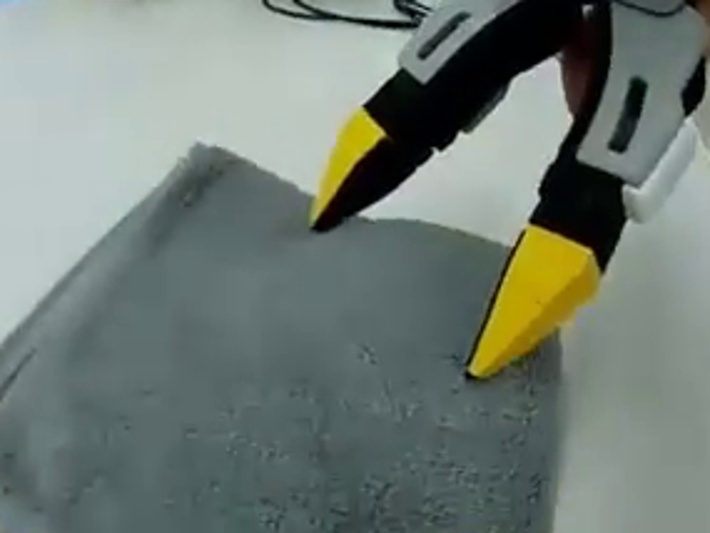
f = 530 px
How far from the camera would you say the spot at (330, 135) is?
0.32 metres

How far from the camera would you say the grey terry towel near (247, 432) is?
0.14 metres

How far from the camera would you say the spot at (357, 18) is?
0.48 metres

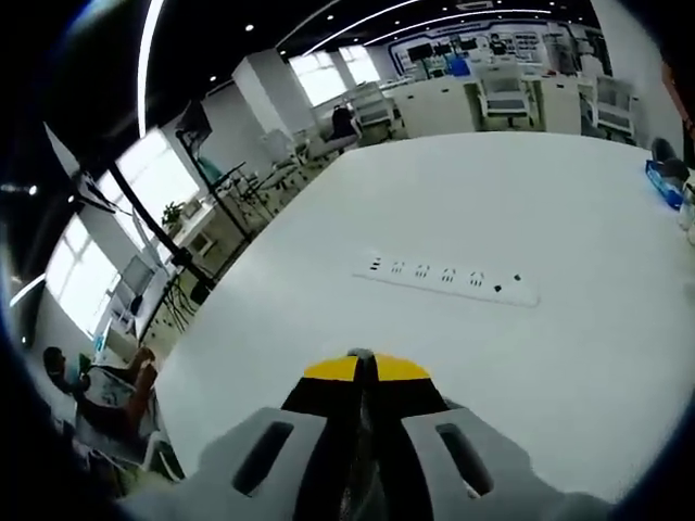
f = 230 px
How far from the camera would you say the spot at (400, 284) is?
0.34 metres

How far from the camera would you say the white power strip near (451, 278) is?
0.31 metres

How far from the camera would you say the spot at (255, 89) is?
3.10 metres

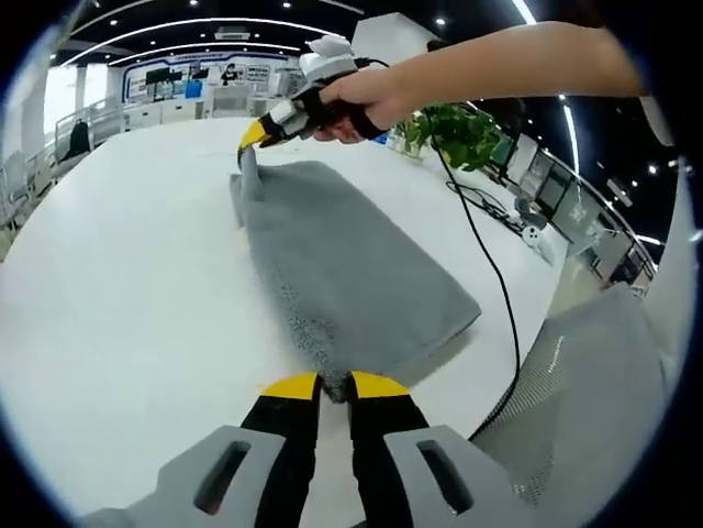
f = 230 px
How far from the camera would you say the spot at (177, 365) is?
0.12 metres

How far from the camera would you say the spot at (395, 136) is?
0.82 metres

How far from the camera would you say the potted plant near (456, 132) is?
0.61 metres

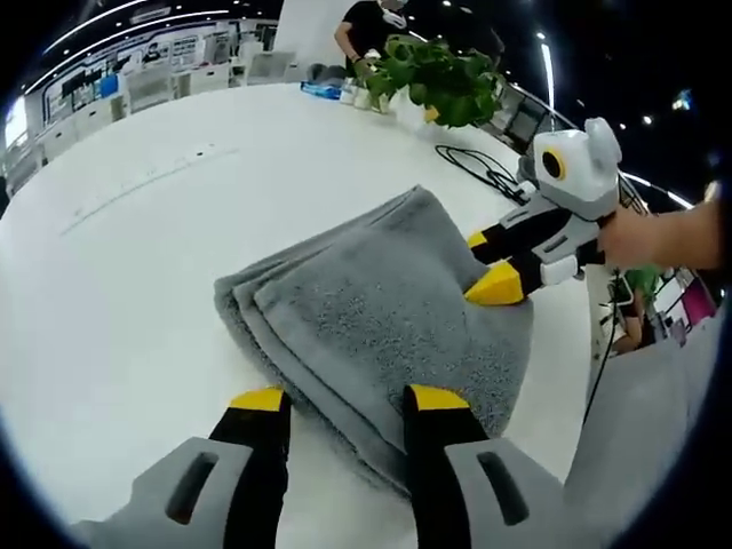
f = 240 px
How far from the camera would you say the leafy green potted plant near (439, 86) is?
0.40 metres

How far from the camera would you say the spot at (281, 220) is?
0.21 metres

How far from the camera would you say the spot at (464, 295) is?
0.17 metres

